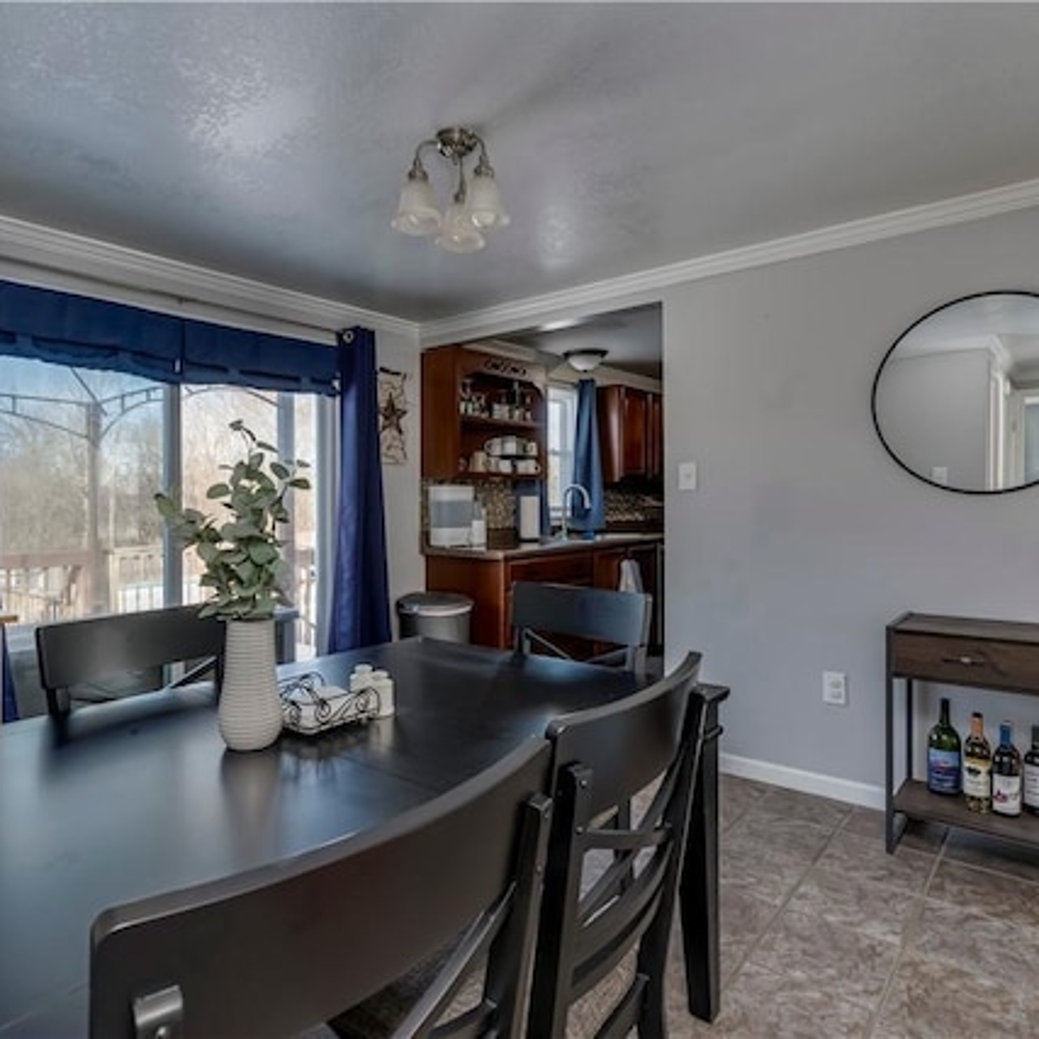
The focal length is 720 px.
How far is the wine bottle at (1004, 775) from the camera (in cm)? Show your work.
Endpoints: (1006, 722), (1006, 816)
Real span ≈ 29.9 cm
Apparent span = 816 - 722 = 94 px
Depth = focal length × real span / apparent span = 720 × 29.9 / 94 = 229.0 cm
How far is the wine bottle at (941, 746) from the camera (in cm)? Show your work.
Endpoints: (944, 697), (944, 796)
Real span ≈ 33.4 cm
Apparent span = 796 - 697 = 99 px
Depth = focal length × real span / apparent span = 720 × 33.4 / 99 = 242.9 cm
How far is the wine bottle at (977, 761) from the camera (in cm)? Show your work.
Endpoints: (978, 712), (976, 811)
Real span ≈ 32.4 cm
Apparent span = √((978 - 976)² + (811 - 712)²) = 99 px
Depth = focal length × real span / apparent span = 720 × 32.4 / 99 = 235.6 cm
